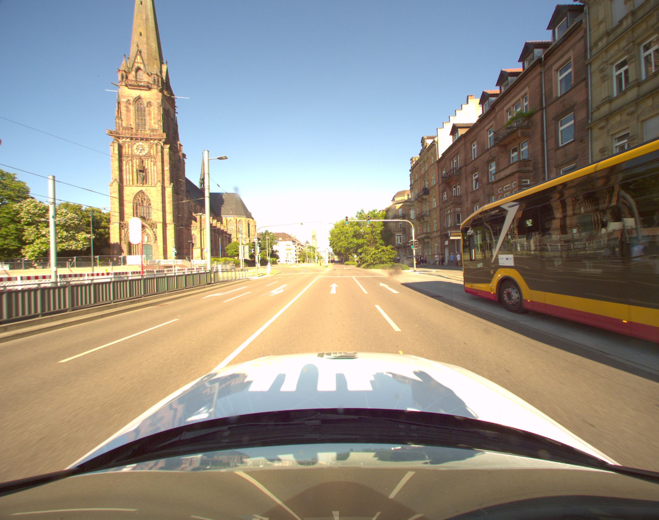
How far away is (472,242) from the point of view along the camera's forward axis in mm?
8731

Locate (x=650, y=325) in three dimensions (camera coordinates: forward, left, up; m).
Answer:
(3.70, -4.75, -0.99)

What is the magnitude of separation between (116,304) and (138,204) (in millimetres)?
65538

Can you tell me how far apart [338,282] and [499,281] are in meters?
9.99

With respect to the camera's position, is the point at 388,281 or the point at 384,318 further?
the point at 388,281

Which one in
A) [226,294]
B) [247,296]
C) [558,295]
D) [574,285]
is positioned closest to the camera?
[574,285]

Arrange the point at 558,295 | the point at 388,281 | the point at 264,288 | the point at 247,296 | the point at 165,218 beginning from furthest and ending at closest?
the point at 165,218 → the point at 388,281 → the point at 264,288 → the point at 247,296 → the point at 558,295

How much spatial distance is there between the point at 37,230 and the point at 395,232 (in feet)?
230

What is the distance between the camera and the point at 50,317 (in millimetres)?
7015

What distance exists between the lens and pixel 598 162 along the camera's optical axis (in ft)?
14.2

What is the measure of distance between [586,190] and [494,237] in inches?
129

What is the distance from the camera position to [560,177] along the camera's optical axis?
5.09 m

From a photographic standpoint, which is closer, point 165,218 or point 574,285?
point 574,285

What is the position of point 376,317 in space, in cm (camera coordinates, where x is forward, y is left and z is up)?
(648, -111, -152)

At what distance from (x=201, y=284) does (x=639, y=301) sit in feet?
55.7

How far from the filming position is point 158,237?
58.2m

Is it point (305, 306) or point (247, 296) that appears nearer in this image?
point (305, 306)

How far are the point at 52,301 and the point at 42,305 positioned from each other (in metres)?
0.28

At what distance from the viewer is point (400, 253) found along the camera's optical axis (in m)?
64.4

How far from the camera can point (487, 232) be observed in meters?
7.68

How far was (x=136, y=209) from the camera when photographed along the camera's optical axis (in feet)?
196

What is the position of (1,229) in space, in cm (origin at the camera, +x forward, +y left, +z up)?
(628, 847, 72)

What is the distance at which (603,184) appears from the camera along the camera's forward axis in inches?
168
